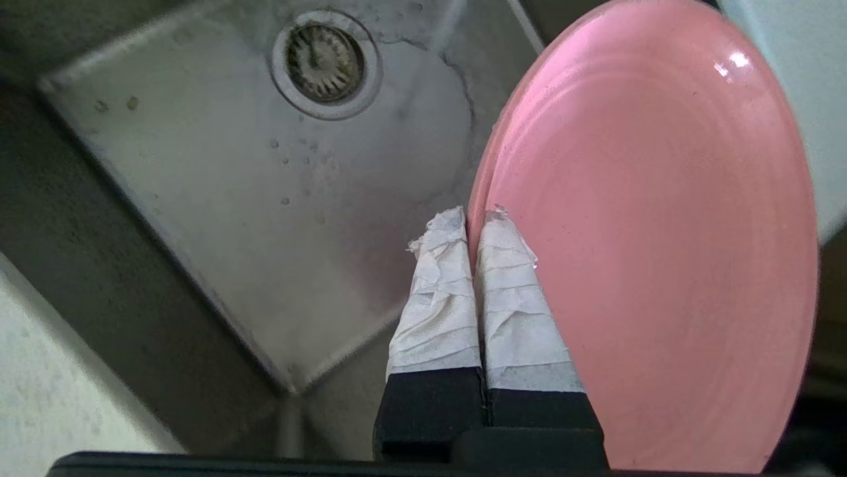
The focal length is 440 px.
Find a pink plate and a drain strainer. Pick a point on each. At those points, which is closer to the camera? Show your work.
Pink plate: pixel (645, 173), depth ≈ 18.1 cm
Drain strainer: pixel (325, 57), depth ≈ 46.9 cm
Depths: 18.1 < 46.9
Closer: pink plate
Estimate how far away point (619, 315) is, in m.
0.18
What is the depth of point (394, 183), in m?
0.49
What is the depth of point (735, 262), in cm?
19.6
